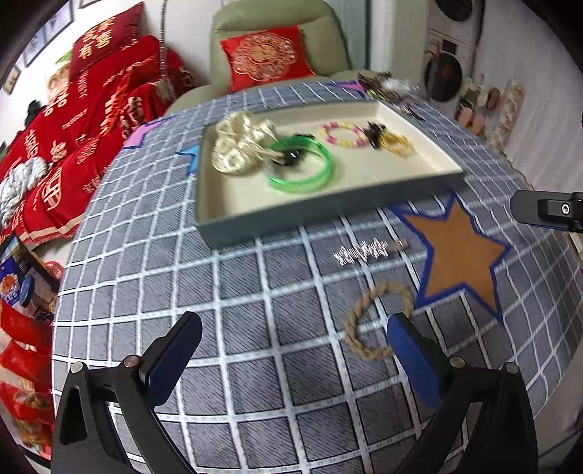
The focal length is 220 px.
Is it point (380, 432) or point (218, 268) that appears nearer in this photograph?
point (380, 432)

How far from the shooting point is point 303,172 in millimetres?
237

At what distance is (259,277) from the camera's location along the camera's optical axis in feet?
0.56

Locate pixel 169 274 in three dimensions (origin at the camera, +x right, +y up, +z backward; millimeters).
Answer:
(-111, -22, -179)

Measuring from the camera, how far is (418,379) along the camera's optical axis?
0.07m

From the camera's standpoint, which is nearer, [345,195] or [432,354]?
[432,354]

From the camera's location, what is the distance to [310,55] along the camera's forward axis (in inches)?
33.52

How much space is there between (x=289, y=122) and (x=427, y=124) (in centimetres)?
26.9

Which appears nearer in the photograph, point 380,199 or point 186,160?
point 380,199

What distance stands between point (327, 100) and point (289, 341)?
0.45 metres

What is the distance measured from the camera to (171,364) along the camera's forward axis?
0.07 m

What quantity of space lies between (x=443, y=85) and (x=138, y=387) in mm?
2202

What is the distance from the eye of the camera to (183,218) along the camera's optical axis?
217 mm

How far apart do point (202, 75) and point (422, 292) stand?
1.84 metres

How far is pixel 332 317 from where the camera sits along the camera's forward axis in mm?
152

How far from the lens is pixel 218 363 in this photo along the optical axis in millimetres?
136

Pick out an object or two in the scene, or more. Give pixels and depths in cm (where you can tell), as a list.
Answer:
- twisted rope bracelet (377, 321)
- tray (322, 210): 18.5 cm

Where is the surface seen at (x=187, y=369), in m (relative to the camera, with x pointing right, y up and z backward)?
(-0.078, -0.087, -0.133)
